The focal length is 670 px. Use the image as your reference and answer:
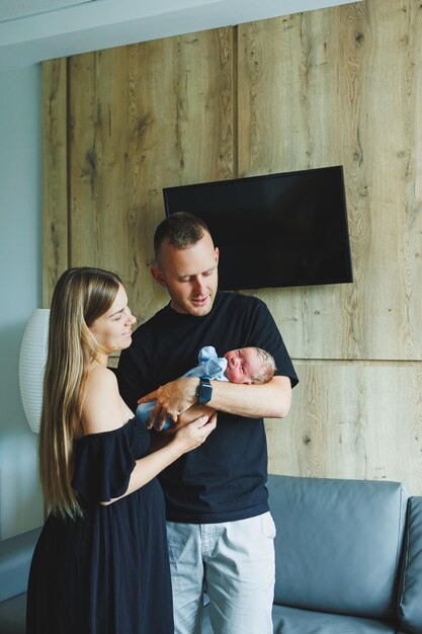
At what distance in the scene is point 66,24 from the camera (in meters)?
3.31

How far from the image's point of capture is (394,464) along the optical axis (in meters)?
2.82

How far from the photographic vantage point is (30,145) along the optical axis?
3695 millimetres

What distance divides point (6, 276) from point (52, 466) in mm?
2314

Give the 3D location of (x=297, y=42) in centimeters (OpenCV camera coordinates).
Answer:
(39, -124, 302)

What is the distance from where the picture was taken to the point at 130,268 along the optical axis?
133 inches

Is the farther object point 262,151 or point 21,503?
point 21,503

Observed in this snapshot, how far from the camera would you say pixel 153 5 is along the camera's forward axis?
123 inches

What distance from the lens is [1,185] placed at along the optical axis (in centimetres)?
376

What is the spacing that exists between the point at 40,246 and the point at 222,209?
1150 millimetres

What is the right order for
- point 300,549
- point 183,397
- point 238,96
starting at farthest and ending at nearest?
point 238,96 > point 300,549 > point 183,397

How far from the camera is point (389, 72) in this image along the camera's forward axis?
285 cm

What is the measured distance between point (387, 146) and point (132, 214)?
128 centimetres

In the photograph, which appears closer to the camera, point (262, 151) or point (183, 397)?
point (183, 397)

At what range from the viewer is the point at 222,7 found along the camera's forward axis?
3014 millimetres

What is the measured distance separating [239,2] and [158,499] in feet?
7.36

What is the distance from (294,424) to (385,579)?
2.47 ft

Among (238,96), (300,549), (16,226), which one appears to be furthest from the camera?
(16,226)

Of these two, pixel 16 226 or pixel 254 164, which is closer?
pixel 254 164

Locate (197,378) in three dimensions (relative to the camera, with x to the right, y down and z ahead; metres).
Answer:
(-0.03, 0.16, 1.74)

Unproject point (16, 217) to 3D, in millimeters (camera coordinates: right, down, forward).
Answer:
(-1079, -553, 3723)

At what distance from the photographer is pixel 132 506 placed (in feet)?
5.56

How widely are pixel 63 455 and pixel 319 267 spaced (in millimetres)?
1614
